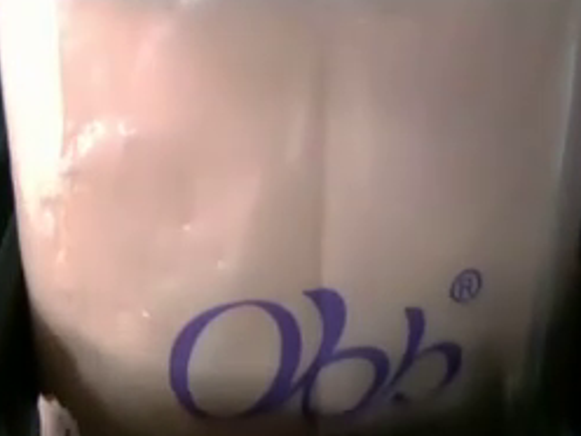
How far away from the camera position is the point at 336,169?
7.5cm

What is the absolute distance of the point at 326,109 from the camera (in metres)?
0.07

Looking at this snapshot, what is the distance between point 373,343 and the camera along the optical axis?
0.08 meters

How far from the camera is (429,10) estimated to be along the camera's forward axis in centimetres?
6.9

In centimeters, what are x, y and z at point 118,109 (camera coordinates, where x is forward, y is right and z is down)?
(7.3, -1.7, -1.1)

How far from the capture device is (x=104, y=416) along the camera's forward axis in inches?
3.44

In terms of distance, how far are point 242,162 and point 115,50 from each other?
16 millimetres

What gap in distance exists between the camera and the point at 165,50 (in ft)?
0.23

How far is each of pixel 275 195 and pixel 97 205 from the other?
0.02 metres

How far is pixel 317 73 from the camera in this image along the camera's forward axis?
71 millimetres

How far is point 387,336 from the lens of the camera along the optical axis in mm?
83

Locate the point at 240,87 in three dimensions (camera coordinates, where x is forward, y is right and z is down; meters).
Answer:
(0.071, -0.005, -0.012)

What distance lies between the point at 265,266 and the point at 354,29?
25 mm

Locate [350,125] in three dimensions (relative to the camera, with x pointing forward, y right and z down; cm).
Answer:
(7.3, 0.6, -0.9)

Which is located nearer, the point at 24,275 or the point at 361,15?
the point at 361,15

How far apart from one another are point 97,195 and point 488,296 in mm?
42

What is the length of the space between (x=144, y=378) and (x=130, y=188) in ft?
0.07

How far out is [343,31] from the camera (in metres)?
0.07

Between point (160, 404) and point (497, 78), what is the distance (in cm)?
4.9
